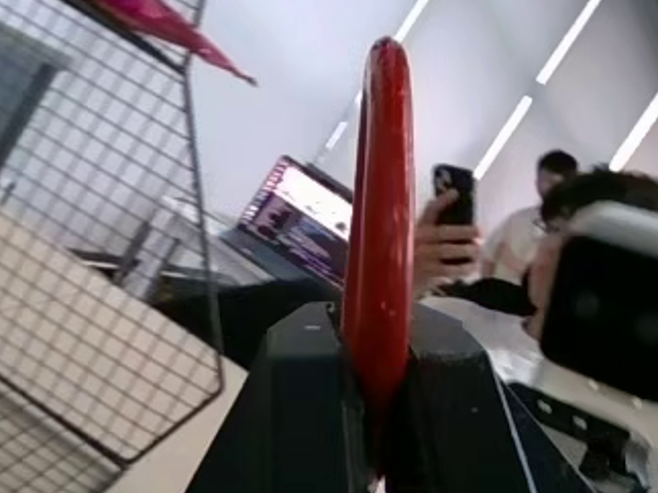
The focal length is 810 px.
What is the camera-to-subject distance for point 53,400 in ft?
1.488

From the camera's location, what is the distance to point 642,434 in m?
0.216

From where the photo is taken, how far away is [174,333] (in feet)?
2.300

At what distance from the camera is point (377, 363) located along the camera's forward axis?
7.7 centimetres

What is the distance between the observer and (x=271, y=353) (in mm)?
77

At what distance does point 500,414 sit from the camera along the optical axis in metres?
0.072

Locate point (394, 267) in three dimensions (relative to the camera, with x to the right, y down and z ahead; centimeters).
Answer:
(0.6, 0.2, 7.8)

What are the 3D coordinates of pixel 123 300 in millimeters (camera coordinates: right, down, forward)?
(-182, 48, 707)

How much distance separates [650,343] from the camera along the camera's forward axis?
0.208 meters

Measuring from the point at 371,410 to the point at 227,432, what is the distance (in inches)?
0.57

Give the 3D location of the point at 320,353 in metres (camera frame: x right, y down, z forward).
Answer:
(-0.001, 0.010, 0.077)

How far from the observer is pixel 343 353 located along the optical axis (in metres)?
0.078

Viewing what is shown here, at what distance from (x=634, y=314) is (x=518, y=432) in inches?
5.98

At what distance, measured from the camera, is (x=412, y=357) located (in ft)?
0.259
